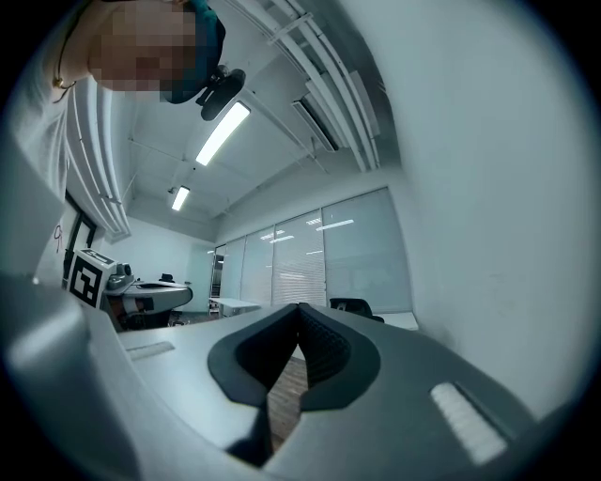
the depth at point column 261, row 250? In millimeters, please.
3253 millimeters

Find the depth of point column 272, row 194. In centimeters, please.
354.4 centimeters

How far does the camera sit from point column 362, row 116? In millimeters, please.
1365 millimeters

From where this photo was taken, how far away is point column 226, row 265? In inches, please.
158.3 inches

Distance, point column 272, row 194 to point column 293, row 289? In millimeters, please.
2400 millimeters

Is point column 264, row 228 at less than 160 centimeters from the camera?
No

